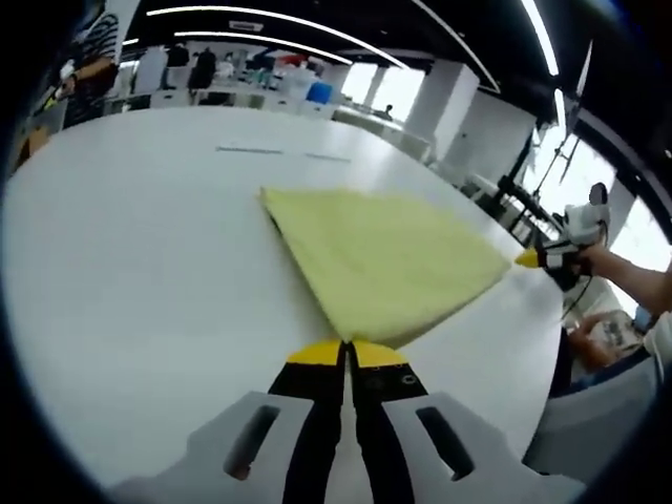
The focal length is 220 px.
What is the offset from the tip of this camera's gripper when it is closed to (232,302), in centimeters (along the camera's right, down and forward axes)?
(-7.7, -1.2, 1.5)

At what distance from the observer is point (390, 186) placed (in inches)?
16.99

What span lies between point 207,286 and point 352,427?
0.451ft

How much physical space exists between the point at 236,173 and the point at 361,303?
0.829ft

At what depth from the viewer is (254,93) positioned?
172.3 centimetres

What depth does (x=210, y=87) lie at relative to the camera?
1427mm

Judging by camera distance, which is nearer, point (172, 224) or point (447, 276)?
point (172, 224)

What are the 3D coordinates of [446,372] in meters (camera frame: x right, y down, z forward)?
(0.081, 0.100, 0.146)

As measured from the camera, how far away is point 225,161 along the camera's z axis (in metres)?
0.298

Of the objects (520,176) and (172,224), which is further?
(520,176)

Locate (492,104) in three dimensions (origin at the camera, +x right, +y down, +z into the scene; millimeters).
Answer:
(2988, -2909, 3067)

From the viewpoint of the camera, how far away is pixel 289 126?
595 mm

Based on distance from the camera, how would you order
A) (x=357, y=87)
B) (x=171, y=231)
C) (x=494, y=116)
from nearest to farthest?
(x=171, y=231) → (x=494, y=116) → (x=357, y=87)

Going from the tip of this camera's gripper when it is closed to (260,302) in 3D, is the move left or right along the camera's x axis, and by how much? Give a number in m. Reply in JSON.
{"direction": "left", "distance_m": 0.058}

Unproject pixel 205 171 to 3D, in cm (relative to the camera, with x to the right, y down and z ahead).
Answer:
(-19.9, -10.8, 25.7)

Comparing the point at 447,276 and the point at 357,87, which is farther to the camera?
the point at 357,87

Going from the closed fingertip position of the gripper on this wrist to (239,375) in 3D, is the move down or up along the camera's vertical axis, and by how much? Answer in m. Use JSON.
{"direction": "down", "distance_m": 0.024}

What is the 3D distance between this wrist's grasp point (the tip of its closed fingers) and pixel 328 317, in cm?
3.1

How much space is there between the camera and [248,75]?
3.717 m

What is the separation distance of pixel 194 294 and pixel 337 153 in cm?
45.1

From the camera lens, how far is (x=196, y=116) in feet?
1.599

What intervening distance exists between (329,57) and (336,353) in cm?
738.6

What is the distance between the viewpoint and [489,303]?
0.238 m

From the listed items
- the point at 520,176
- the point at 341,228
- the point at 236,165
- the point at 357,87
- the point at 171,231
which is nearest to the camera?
the point at 171,231

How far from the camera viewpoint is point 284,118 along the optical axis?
2.282ft

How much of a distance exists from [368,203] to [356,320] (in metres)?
0.205

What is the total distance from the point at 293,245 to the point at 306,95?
241.7cm
